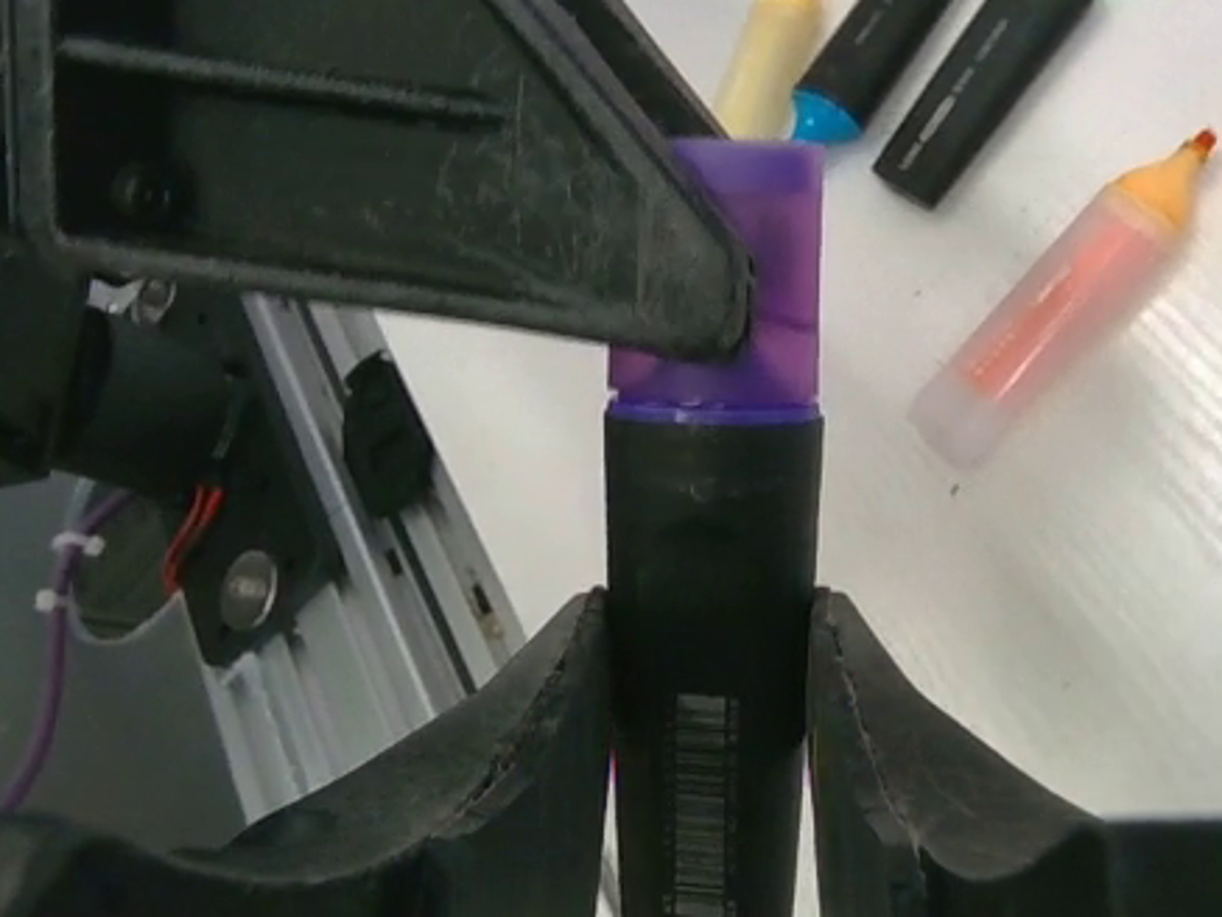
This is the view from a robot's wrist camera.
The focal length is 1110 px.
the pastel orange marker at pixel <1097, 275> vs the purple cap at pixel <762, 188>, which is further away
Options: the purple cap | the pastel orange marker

the pastel orange marker

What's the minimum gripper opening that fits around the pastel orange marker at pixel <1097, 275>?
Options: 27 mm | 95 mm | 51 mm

27 mm

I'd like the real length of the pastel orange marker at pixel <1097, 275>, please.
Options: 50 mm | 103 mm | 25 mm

103 mm

